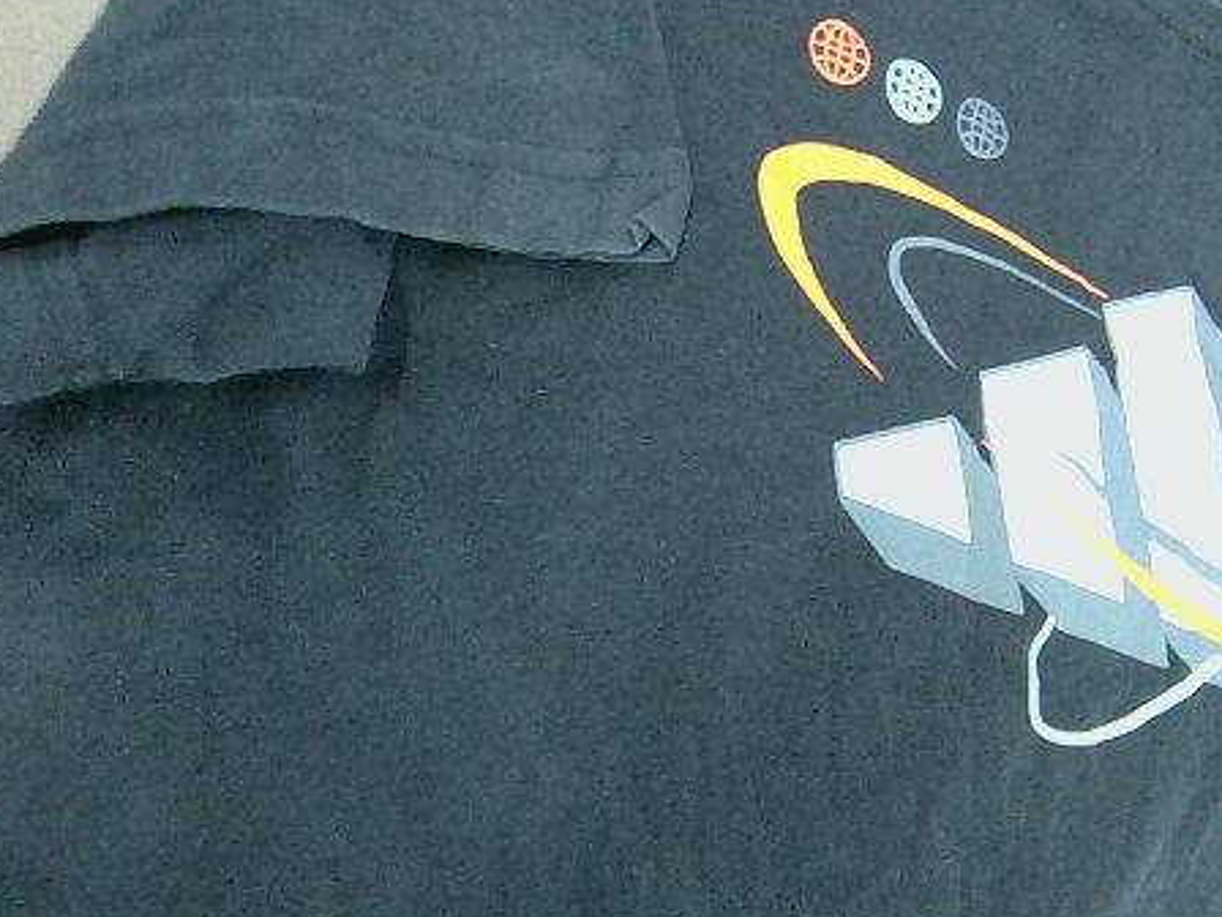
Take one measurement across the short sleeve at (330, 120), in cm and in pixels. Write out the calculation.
Physical span: about 13.3 cm
Edge pixels: (13, 155), (667, 85)
Apparent span = sqrt((667 - 13)^2 + (155 - 85)^2) = 658 px
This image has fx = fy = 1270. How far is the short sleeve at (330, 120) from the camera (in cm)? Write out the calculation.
Distance from the camera = focal length * physical span / apparent span = 1270 * 13.3 / 658 = 25.7 cm
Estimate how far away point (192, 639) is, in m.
0.230
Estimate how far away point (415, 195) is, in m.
0.244
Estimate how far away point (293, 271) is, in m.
0.230
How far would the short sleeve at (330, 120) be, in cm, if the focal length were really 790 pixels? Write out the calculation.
Distance from the camera = focal length * physical span / apparent span = 790 * 13.3 / 658 = 16.0 cm
